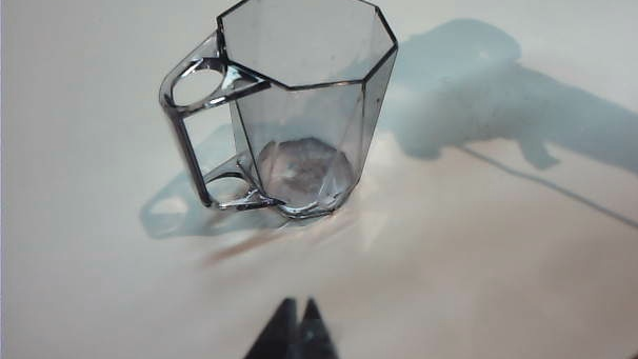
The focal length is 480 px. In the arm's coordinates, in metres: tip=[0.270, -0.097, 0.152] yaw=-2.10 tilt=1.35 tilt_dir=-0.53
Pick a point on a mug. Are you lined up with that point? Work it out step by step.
Mug: pixel (302, 56)
Where the gripper would land if lowered vertically: below the image
Gap right in the image ≈ -0.015 m
Gap up in the image ≈ 0.171 m
Image right, in the arm's axes = (cos(yaw), sin(yaw)) = (cos(-2.10), sin(-2.10)) = (-0.505, -0.863)
Image up, in the arm's axes = (-sin(yaw), cos(yaw)) = (0.863, -0.505)
Move = gap right × image right + gap up × image up = -0.015 × (-0.505, -0.863) + 0.171 × (0.863, -0.505) = (0.155, -0.073) m
Target = tip + move = (0.270, -0.097) + (0.155, -0.073) = (0.425, -0.170) m
Length of the move = √(0.155² + (-0.073)²) = 0.171 m
Lined up (within 0.02 m)? 0.171 ≥ 0.02, so no
